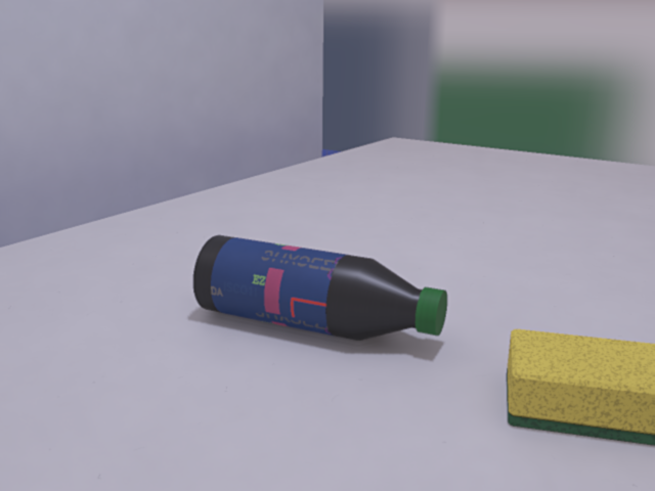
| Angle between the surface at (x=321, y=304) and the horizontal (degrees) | 83 |
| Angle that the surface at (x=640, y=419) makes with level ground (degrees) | 90 |
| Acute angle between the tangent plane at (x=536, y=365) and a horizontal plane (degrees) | 0 |
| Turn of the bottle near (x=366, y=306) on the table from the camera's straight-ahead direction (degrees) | 66 |
